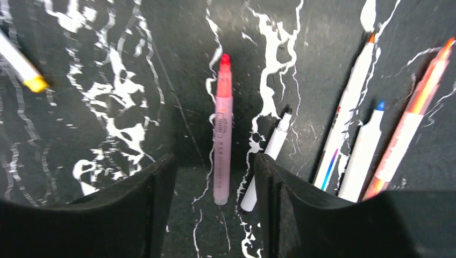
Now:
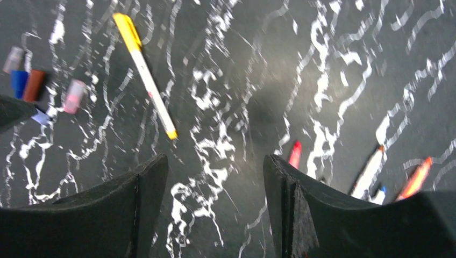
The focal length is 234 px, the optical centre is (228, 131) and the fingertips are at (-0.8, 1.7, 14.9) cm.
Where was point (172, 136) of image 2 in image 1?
[38, 86]
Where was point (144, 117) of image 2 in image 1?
out of view
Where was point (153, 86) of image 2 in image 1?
out of view
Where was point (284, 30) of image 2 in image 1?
out of view
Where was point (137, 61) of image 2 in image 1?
out of view
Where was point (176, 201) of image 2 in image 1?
[86, 185]
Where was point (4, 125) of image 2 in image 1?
out of view
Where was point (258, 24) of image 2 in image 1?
out of view
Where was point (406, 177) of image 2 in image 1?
[413, 82]
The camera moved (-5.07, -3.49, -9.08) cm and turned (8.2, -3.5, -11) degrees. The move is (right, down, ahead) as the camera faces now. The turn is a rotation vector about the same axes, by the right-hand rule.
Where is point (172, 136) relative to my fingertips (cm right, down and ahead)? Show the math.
Same point in image 1: (38, 86)
Lens distortion: small
With the camera's turn undone = (38, 86) rotated by (-8.2, 3.5, 11) degrees = (73, 90)
Disparity in x = 73 − 172 = -99 px
Pixels from centre = 73 − 228 = -155 px
Depth = (focal length × move right − pixels from centre × move ahead) ÷ disparity = (234 × (-5.07) − (-155) × (-9.08)) ÷ (-99) = (-1186.38 − 1407.4) ÷ (-99) = -2593.78 ÷ (-99) = 26.2 cm
Right of the camera = (x − centre x) × depth ÷ focal length = (172 − 228) × 26.2 ÷ 234 = -6.3 cm
Down from the camera = (y − centre y) × depth ÷ focal length = (136 − 131) × 26.2 ÷ 234 = 0.6 cm
From the fingertips = (right, down, depth) − fingertips = (-6.3, 0.6, 26.2) − (-0.8, 1.7, 14.9) = (-5.5, -1.1, 11.3) cm
Is that point where the fingertips would close? no
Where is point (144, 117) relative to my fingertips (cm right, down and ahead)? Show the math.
Same point in image 1: out of view, so can't triangulate
Estimated depth ≈ 26.6 cm
Right of the camera = (x − centre x) × depth ÷ focal length = (144 − 228) × 26.6 ÷ 234 = -9.5 cm
Down from the camera = (y − centre y) × depth ÷ focal length = (117 − 131) × 26.6 ÷ 234 = -1.6 cm
From the fingertips = (right, down, depth) − fingertips = (-9.5, -1.6, 26.6) − (-0.8, 1.7, 14.9) = (-8.7, -3.3, 11.7) cm
Is that point where the fingertips would close? no
